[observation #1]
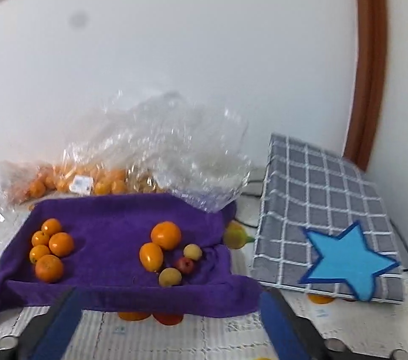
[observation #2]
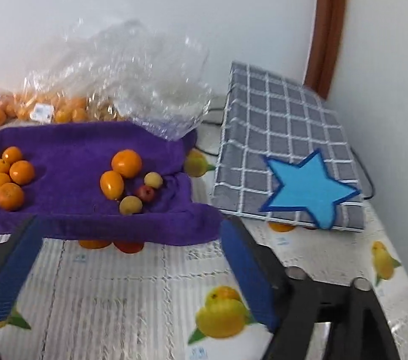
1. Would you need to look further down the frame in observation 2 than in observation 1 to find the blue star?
no
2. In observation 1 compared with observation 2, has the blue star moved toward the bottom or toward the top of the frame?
toward the bottom
